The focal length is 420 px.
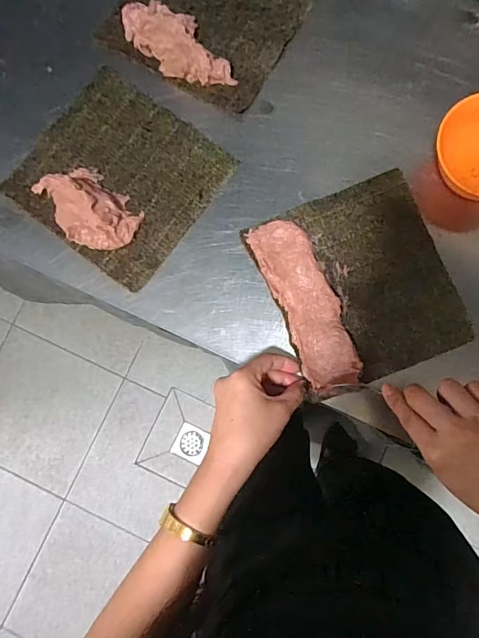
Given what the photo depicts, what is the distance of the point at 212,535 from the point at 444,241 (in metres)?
0.37

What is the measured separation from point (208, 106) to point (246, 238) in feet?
0.52

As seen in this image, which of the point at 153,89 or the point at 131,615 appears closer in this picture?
the point at 131,615

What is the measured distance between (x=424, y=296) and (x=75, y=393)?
1.16 metres

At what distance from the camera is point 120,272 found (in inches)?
18.95

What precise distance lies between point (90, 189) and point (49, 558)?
121.1 cm

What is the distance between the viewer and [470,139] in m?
0.42

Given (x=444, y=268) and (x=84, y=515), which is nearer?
(x=444, y=268)

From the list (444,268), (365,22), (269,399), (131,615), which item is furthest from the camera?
(365,22)

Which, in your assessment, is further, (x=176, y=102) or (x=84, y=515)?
(x=84, y=515)

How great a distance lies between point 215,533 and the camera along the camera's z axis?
33.1cm

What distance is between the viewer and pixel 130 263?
482 millimetres

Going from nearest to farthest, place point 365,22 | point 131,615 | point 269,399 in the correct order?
point 131,615, point 269,399, point 365,22

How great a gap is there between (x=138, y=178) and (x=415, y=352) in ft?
1.17

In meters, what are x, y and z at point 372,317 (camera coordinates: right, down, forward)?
(0.140, -0.001, 0.435)

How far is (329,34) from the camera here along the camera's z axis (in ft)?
1.63

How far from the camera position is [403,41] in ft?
1.58

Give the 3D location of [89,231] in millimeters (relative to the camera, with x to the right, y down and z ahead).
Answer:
(-154, -89, 471)

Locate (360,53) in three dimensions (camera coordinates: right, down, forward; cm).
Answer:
(13.7, -29.5, 48.9)

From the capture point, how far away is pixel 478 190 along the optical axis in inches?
16.85

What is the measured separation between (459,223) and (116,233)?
364 millimetres

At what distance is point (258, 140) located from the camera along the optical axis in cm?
48.8

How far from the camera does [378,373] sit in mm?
425
